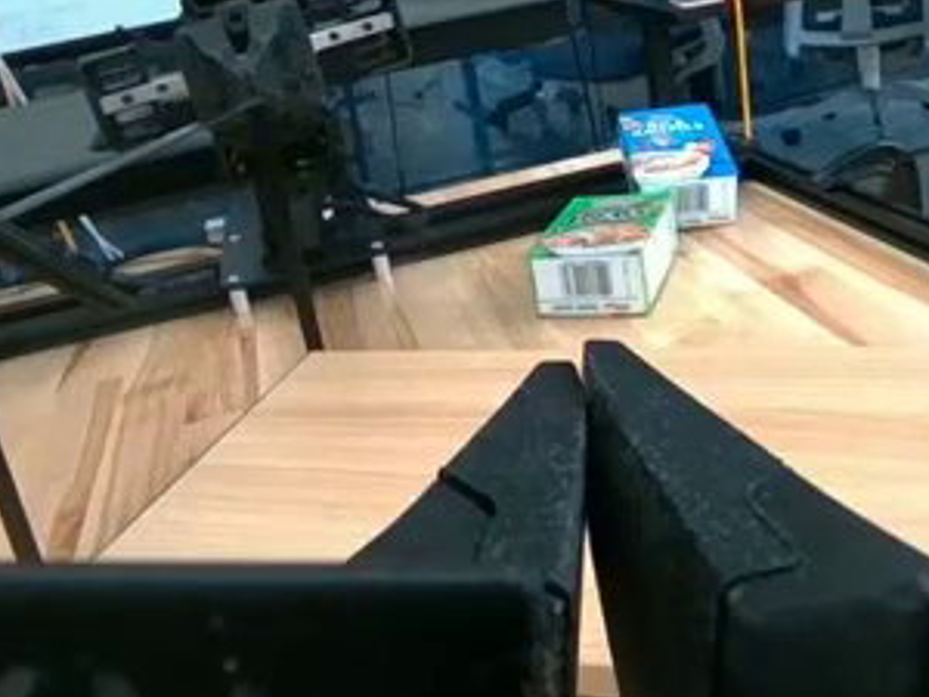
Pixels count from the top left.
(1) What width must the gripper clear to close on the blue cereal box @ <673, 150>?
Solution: 0.072 m
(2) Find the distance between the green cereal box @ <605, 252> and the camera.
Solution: 0.615 m
